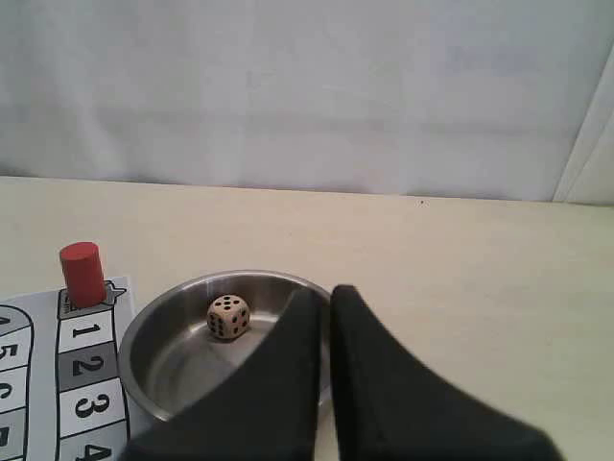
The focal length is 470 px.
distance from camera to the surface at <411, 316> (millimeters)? About 468 millimetres.
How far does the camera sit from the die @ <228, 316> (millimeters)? It's roughly 416 millimetres from the lens.
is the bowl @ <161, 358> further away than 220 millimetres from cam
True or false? True
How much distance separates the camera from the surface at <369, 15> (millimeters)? Estimated at 622 millimetres.
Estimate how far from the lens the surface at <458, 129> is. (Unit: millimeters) About 685 millimetres.
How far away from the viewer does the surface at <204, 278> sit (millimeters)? The surface at <204, 278> sits about 438 millimetres away.
